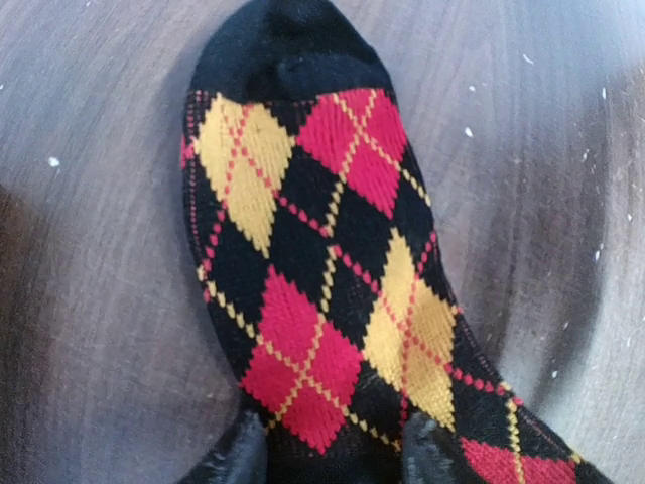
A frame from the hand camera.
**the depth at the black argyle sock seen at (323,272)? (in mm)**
It's roughly 95 millimeters from the lens.

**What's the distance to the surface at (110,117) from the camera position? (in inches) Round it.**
4 inches, roughly.

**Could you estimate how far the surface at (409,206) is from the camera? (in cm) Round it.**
Estimated at 10 centimeters.

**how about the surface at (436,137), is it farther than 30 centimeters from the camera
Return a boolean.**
False

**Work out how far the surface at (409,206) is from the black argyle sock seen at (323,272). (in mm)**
Straight line: 35 millimeters.

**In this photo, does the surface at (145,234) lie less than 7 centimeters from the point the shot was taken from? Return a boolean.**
False

